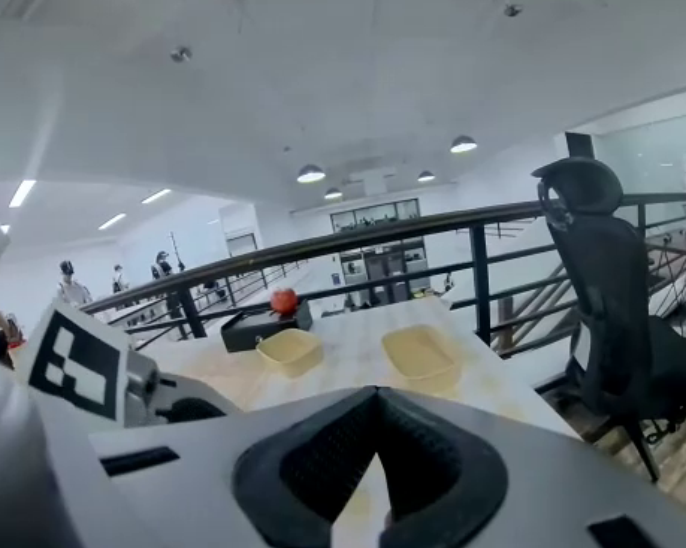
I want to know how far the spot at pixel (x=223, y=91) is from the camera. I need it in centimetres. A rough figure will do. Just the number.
255
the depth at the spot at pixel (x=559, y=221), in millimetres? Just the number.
448
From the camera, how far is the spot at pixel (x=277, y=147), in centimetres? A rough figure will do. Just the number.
443
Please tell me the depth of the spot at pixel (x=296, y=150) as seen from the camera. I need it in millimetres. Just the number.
4726
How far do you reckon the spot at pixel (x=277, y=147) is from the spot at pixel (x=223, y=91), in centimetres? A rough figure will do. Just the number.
191
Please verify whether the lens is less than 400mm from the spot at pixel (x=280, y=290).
nope
